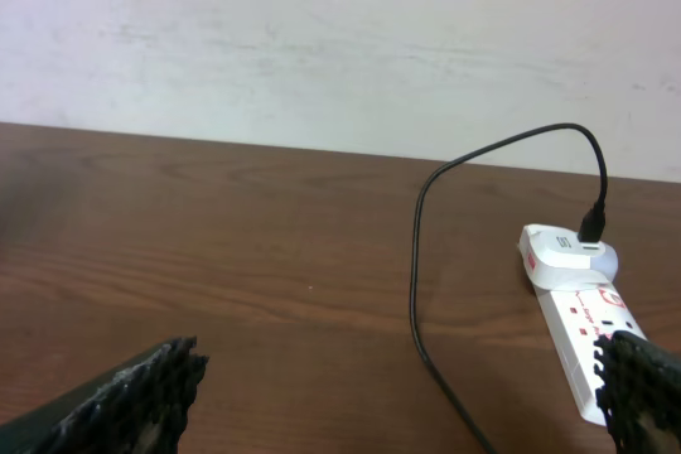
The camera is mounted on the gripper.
<question>If the white adapter were pushed directly away from the centre of the photo, which way would it move in the image, left or right?</question>
<answer>right</answer>
<question>Which edge of the black plug, left or right as the camera sees it, should a person grab to hold it at the end nearest the gripper?</question>
<answer>left</answer>
<question>If this photo were printed and then turned round through a full circle, which side would the white adapter be on, right or left?</question>
<answer>right</answer>
